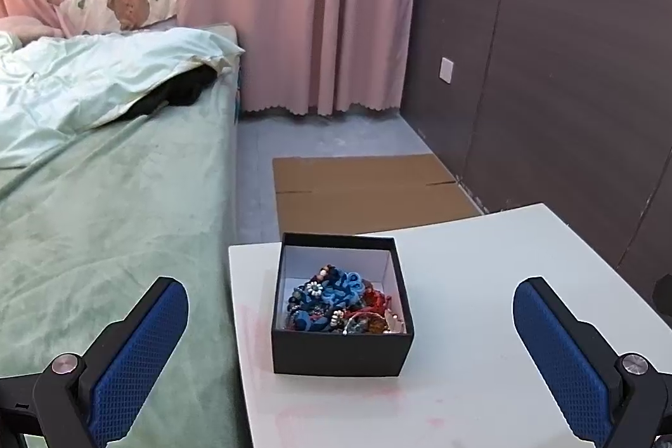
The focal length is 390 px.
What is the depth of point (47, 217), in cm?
39.5
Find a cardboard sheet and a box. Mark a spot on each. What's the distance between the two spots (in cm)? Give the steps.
Cardboard sheet: pixel (325, 195), depth ≈ 131.8 cm
Box: pixel (297, 353), depth ≈ 26.3 cm
Offset in the image plane ≈ 5.4 cm
Depth offset = 131.8 − 26.3 = 105.5 cm
Distance = √(offset in the image plane² + depth offset²) = √(5.4² + 105.5²) = 105.6 cm
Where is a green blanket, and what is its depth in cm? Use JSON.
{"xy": [107, 210], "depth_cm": 43.4}
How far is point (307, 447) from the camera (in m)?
0.225
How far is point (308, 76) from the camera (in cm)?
169.6
